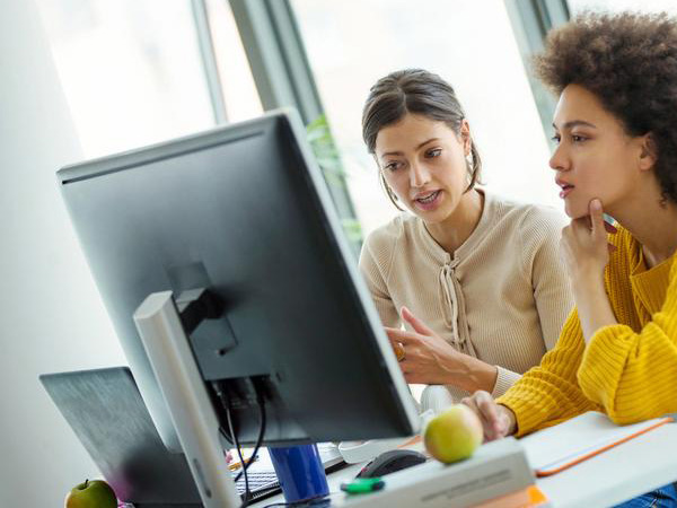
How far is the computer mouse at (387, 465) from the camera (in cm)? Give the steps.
Endpoints: (356, 477), (425, 455)
Real size ≈ 8.9 cm
Size in the image = √((425 - 356)² + (477 - 455)²) = 72 px
Focal length ≈ 1990 px
Depth = focal length · real size / size in the image = 1990 · 8.9 / 72 = 246.0 cm
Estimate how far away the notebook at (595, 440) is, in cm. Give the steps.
Endpoints: (534, 472), (671, 417)
Real size ≈ 17.3 cm
Size in the image = √((671 - 534)² + (472 - 417)²) = 148 px
Depth = focal length · real size / size in the image = 1990 · 17.3 / 148 = 232.6 cm
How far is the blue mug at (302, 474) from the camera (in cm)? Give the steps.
Endpoints: (292, 445), (308, 500)
Real size ≈ 6.9 cm
Size in the image = √((308 - 292)² + (500 - 445)²) = 57 px
Depth = focal length · real size / size in the image = 1990 · 6.9 / 57 = 240.9 cm
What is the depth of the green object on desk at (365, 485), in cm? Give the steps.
Endpoints: (340, 488), (385, 485)
Real size ≈ 4.8 cm
Size in the image = √((385 - 340)² + (488 - 485)²) = 45 px
Depth = focal length · real size / size in the image = 1990 · 4.8 / 45 = 212.3 cm
